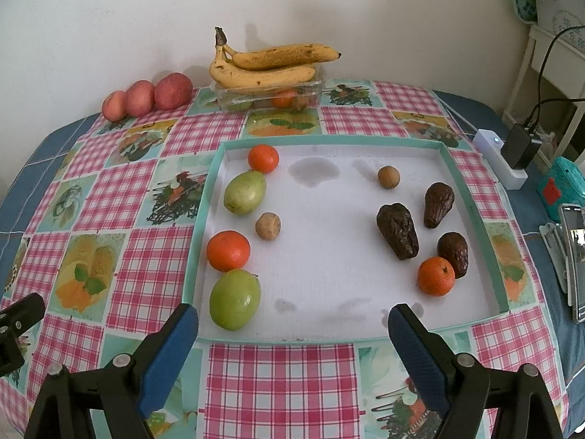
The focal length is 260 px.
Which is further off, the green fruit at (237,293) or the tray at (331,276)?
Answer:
tray
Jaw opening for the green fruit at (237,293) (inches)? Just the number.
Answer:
1.5
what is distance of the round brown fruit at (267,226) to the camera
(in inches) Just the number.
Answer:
9.5
